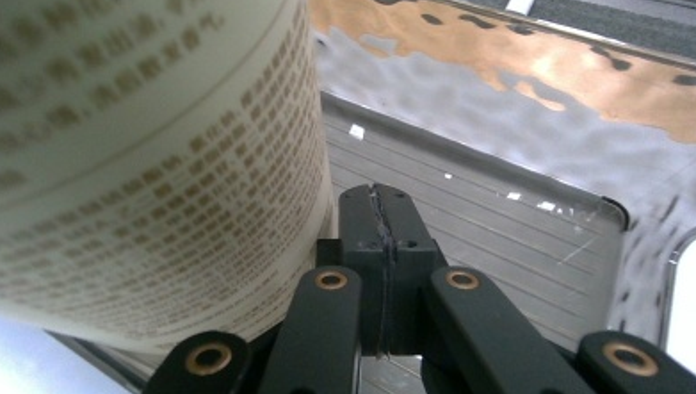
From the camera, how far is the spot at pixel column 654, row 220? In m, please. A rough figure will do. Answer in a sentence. The estimated depth of the spot at pixel column 654, row 220 from the camera is 0.16 m.
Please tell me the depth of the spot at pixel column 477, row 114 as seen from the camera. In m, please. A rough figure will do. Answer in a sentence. Measured from the camera, the spot at pixel column 477, row 114 is 0.18 m away.
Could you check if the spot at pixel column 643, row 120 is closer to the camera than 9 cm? No
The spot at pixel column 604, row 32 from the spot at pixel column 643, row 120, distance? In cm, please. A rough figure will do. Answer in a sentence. Measured in 3D, the distance from the spot at pixel column 604, row 32 to the spot at pixel column 643, row 120 is 126 cm.
